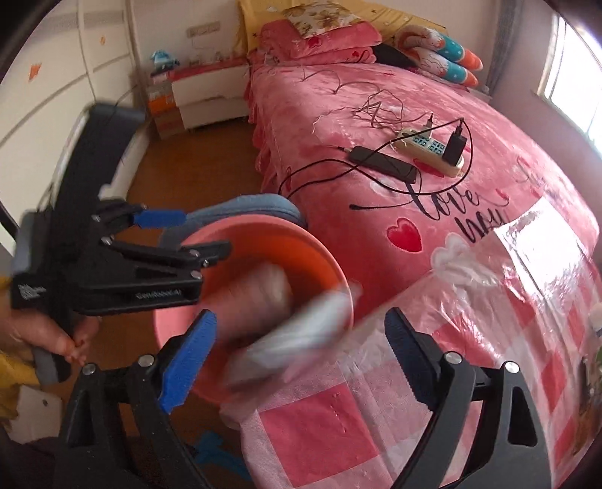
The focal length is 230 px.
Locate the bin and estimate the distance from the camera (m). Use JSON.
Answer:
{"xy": [320, 260], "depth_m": 0.256}

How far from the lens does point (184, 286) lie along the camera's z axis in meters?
0.12

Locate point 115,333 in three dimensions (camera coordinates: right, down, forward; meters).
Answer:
(-0.819, 0.367, 0.706)

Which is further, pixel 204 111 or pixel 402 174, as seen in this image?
pixel 204 111

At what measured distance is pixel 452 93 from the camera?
1.00 m

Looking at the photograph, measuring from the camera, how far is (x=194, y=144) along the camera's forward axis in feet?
4.41

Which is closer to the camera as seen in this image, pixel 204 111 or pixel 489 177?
pixel 489 177

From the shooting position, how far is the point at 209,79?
3.490 feet

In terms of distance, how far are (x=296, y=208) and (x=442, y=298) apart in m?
0.27

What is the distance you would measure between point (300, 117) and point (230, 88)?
104.1 cm

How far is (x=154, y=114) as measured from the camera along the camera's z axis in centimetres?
120.0

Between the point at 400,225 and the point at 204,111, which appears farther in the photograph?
the point at 204,111

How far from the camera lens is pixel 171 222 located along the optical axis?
20.2 centimetres

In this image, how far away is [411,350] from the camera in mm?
81

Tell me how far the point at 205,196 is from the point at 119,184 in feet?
2.07

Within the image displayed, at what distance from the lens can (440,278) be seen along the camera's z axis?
0.17 metres

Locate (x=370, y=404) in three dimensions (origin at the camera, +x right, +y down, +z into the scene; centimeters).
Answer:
(4.0, 9.4, 11.2)

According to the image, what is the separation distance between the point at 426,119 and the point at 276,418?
0.85m
